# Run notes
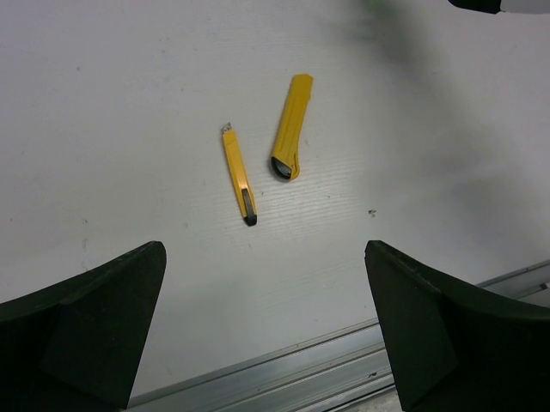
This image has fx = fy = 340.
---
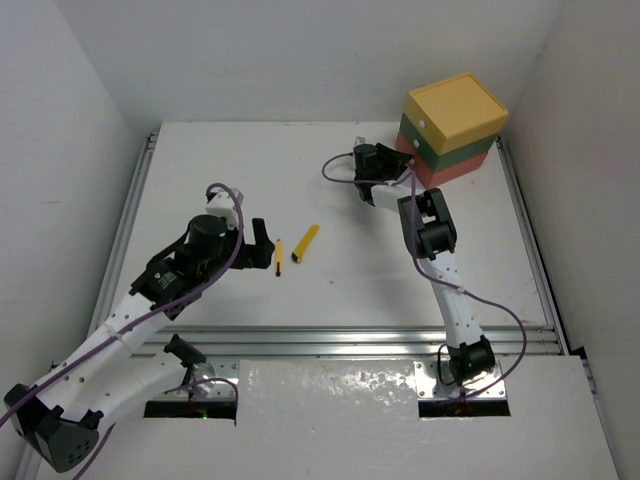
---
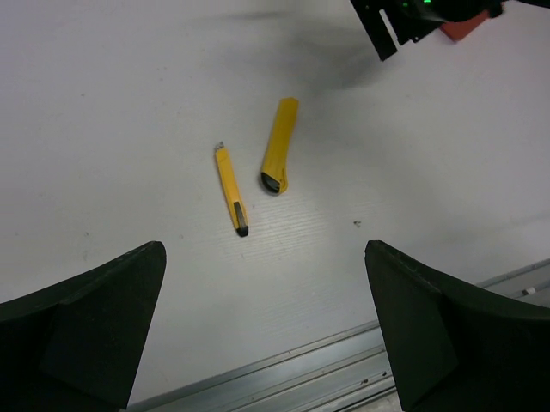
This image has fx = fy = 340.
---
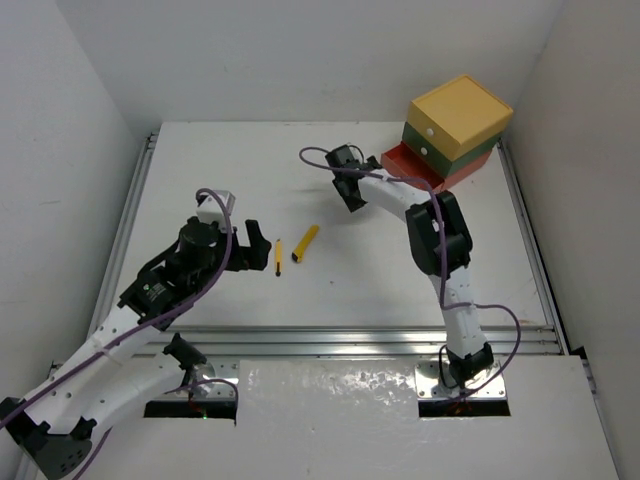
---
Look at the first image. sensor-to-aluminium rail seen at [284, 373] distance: 337 millimetres
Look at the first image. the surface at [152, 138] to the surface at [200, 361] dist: 223 millimetres
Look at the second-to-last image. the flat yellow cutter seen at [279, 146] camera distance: 392 millimetres
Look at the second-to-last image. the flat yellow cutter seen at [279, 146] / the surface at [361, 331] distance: 232 millimetres
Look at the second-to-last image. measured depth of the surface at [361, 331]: 380 millimetres
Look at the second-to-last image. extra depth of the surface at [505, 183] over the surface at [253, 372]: 138 millimetres
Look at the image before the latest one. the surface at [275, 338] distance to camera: 354 millimetres
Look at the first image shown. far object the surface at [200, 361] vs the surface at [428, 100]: the surface at [428, 100]
